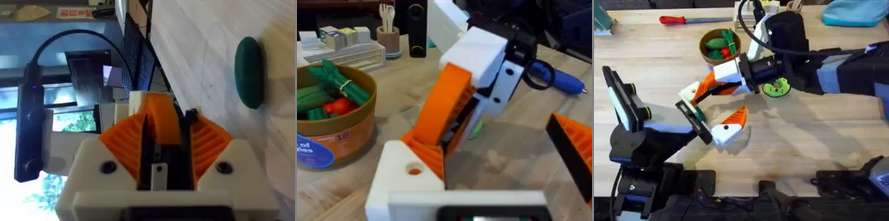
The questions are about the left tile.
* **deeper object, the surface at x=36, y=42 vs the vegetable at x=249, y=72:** the surface at x=36, y=42
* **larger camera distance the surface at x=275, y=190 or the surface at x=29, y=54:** the surface at x=29, y=54
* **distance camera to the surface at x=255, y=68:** 0.9 feet
